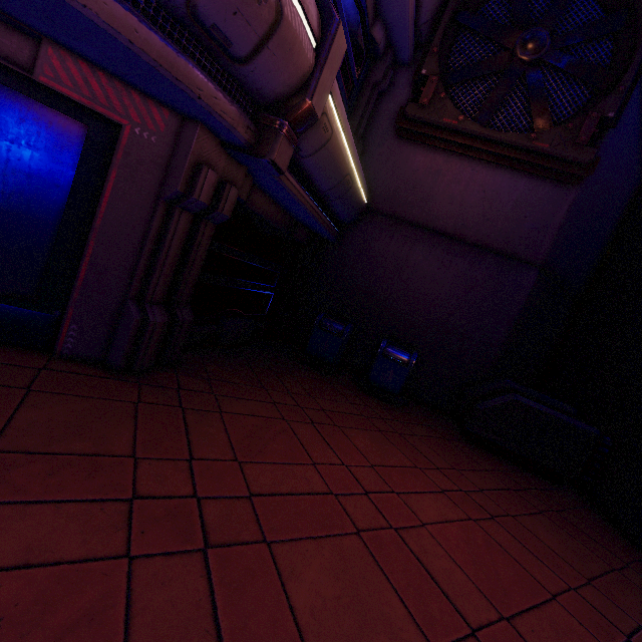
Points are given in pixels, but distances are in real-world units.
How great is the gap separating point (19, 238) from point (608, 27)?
35.1ft

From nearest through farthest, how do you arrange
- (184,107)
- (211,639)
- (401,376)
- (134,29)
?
(211,639) → (134,29) → (184,107) → (401,376)

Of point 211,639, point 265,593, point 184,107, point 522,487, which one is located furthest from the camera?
point 522,487

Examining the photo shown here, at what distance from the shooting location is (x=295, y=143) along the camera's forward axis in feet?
13.0

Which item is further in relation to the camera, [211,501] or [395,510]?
[395,510]

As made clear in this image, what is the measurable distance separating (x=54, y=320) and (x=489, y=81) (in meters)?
9.30

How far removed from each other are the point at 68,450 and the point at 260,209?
462 centimetres

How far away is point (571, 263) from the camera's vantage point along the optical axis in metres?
8.16

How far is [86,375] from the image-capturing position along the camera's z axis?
345cm

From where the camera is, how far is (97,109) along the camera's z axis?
123 inches

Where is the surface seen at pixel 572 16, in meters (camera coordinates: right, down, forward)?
(5.30, -6.42, 6.77)

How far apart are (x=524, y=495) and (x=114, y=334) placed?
20.5 feet

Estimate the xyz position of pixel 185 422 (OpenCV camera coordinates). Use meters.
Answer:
(-1.41, 1.06, 3.33)

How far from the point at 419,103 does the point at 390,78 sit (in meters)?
1.53

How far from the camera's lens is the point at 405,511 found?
11.0ft

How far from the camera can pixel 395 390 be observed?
23.7ft

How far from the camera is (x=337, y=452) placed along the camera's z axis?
3975 millimetres

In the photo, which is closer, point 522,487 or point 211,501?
point 211,501

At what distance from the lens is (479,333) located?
779 centimetres

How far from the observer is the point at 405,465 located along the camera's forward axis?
14.3 feet

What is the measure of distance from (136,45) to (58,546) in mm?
3400

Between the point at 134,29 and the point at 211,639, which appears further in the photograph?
the point at 134,29

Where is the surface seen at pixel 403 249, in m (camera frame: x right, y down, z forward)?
(2.11, -1.83, 8.20)
